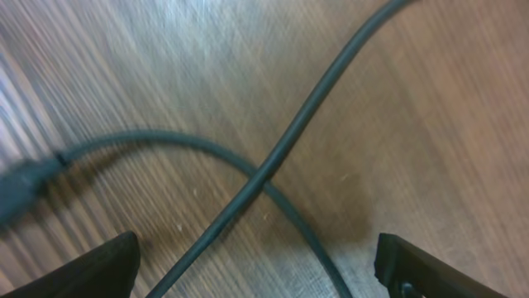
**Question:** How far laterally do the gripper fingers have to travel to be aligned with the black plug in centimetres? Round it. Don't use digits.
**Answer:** Left eight centimetres.

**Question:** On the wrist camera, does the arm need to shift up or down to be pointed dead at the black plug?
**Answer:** Up.

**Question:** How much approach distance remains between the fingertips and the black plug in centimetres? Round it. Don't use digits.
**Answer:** One centimetre.

